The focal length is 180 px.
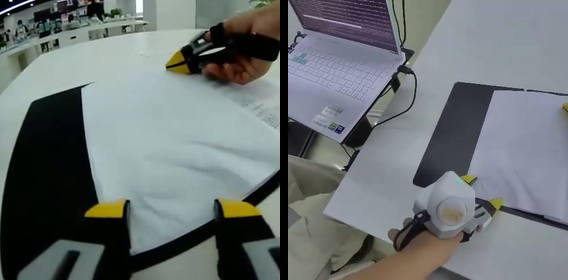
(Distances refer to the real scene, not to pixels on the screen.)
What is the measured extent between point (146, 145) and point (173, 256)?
106 millimetres

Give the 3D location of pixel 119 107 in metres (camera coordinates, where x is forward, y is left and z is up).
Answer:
(0.242, 0.029, 0.044)

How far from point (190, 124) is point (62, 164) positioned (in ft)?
0.474

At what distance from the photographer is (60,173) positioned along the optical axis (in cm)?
16.4

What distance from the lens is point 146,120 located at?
209 mm

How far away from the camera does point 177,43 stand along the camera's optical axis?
0.565m

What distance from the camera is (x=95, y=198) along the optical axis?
0.459 feet

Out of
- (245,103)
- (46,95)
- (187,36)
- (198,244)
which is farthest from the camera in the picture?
(187,36)

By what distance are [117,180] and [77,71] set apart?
1.205ft

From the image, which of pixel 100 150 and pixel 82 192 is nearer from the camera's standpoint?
pixel 82 192

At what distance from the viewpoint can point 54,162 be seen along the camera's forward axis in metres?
0.176

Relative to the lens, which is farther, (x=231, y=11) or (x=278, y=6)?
(x=231, y=11)

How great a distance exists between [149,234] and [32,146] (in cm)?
17.8

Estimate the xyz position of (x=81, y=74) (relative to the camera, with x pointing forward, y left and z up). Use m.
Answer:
(0.388, 0.144, 0.149)

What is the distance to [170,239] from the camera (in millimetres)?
105

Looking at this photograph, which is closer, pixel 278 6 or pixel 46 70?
pixel 278 6

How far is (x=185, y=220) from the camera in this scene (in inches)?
4.44

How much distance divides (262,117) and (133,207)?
17.6 cm

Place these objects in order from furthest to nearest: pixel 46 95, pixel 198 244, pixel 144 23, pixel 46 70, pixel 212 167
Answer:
pixel 144 23 → pixel 46 70 → pixel 46 95 → pixel 212 167 → pixel 198 244

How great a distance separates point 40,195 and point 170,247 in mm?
122

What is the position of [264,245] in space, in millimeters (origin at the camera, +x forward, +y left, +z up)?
(53, -49, -48)

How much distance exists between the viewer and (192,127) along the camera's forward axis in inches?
7.30

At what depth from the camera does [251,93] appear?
0.222 metres
